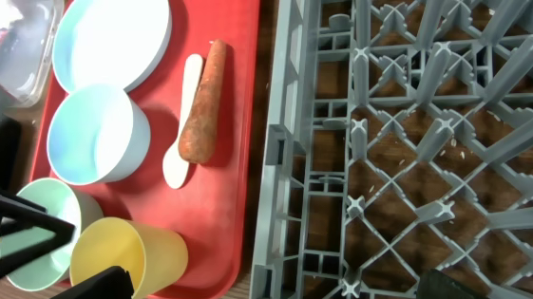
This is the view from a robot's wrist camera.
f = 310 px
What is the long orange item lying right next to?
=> a white utensil
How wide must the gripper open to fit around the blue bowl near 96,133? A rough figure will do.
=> Roughly 12 cm.
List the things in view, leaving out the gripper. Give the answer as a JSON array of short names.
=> ["red tray", "pale blue plate or shallow bowl", "light blue cup", "pale green cup", "yellow cup", "carrot", "white utensil", "grey plastic rack", "clear container"]
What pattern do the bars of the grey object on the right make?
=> a diagonal criss-cross lattice
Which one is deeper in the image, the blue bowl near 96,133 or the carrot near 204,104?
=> The blue bowl.
